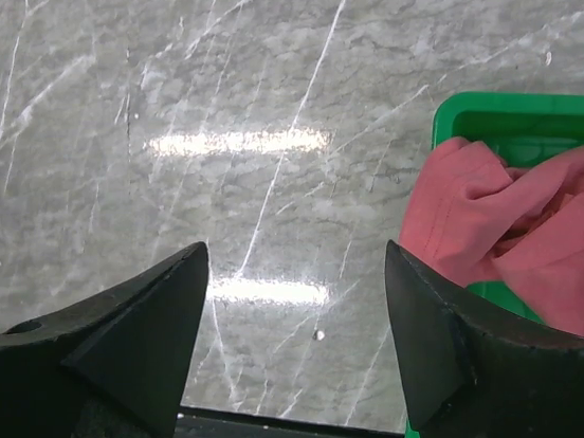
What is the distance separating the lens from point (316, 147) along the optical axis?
0.325 meters

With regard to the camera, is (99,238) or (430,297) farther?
(99,238)

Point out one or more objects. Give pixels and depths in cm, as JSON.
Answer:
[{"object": "brick-red t-shirt", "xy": [539, 238], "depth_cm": 24.9}]

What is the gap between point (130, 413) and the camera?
0.297 ft

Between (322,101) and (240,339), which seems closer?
(322,101)

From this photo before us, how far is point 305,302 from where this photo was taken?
335mm

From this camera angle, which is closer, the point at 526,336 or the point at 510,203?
the point at 526,336

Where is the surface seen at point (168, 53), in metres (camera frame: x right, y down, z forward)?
(-0.106, -0.143, 0.356)

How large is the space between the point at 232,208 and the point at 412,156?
15.0 cm

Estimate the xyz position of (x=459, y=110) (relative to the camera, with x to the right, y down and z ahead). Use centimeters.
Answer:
(9.8, -6.4, 23.7)

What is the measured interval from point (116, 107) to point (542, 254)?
357 mm

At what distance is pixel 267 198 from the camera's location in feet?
1.113

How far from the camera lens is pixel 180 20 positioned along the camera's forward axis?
13.84 inches

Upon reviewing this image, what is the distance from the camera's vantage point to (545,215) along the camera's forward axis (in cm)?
25.2

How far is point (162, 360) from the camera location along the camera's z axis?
0.355ft

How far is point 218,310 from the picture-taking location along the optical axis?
357 millimetres

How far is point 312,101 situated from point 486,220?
6.51 inches

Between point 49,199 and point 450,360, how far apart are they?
16.34 inches
